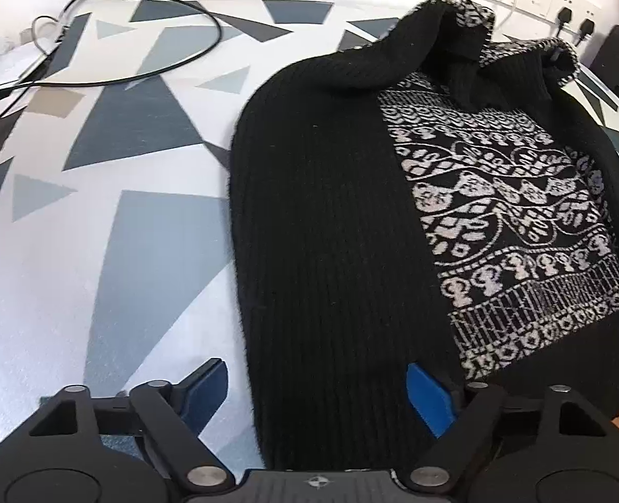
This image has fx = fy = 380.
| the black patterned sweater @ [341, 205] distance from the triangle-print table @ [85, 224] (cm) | 16.1 |
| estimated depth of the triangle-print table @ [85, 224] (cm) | 21.0 |
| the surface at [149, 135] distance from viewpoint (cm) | 26.2 |
